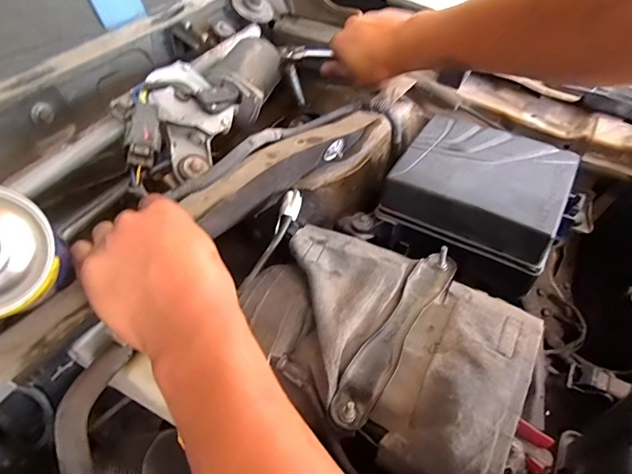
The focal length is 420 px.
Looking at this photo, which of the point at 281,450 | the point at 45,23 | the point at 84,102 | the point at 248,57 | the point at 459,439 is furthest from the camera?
the point at 84,102

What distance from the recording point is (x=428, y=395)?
1.093ft

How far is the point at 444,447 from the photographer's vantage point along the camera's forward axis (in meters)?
0.303

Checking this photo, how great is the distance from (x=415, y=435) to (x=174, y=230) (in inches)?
9.21

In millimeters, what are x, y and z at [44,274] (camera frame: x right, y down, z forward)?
(-136, 19, 210)

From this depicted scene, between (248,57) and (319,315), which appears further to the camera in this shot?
(248,57)

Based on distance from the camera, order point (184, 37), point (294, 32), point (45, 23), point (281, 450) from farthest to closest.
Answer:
point (294, 32) → point (184, 37) → point (45, 23) → point (281, 450)

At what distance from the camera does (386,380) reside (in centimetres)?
35.1

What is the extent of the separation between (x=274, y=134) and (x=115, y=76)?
0.739ft

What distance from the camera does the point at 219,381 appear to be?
22.5 centimetres

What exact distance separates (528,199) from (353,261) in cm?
19.7

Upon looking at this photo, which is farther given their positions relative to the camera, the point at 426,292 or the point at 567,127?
the point at 567,127

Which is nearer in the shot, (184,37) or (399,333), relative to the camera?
(399,333)

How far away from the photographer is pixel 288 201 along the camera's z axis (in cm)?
45.2

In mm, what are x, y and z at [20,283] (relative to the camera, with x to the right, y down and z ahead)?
(-145, 23, 206)

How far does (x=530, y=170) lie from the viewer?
47.4 cm

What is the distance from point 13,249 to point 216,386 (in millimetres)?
123

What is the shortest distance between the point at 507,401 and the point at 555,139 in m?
0.344

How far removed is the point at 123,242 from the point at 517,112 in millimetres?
500

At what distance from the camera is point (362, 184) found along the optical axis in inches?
21.41

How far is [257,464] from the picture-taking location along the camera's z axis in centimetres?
19.8

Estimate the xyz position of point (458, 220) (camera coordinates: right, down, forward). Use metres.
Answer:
(0.154, -0.018, 0.454)

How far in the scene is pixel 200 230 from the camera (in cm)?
29.6
